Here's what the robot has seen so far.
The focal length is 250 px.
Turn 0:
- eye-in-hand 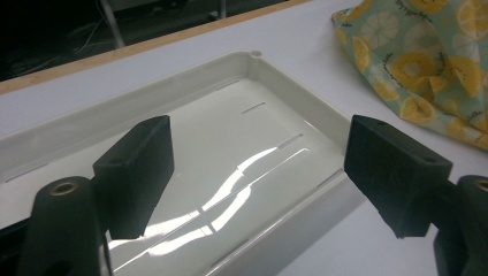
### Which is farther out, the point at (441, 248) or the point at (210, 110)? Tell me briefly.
The farther one is the point at (210, 110).

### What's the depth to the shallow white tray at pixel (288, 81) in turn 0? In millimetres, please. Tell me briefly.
About 289 mm from the camera.

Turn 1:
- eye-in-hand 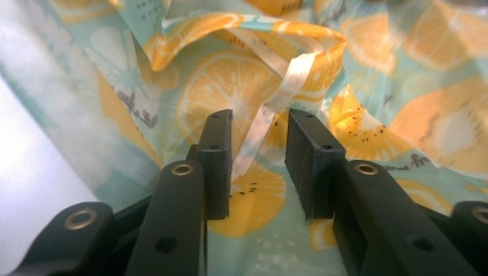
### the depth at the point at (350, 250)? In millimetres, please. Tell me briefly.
Its depth is about 67 mm.

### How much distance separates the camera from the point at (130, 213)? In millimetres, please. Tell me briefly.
I'd estimate 65 mm.

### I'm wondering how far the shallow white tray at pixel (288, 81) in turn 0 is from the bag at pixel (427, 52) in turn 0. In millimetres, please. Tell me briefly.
Around 169 mm.

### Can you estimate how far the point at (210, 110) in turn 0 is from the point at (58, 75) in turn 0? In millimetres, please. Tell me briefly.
229 mm or so.

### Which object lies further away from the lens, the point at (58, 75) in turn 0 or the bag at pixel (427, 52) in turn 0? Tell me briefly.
The point at (58, 75) in turn 0 is further away.

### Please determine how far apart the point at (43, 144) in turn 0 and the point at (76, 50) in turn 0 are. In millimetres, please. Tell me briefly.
Best guess: 1673 mm.

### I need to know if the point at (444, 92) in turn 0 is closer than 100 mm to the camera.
No.

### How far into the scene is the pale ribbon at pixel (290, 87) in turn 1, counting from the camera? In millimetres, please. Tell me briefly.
Approximately 82 mm.

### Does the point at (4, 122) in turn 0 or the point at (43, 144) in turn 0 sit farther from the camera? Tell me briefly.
The point at (4, 122) in turn 0 is more distant.

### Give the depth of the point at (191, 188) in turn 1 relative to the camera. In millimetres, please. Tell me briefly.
Looks like 64 mm.

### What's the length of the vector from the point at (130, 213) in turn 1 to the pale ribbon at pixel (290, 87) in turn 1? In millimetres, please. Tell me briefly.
Approximately 60 mm.

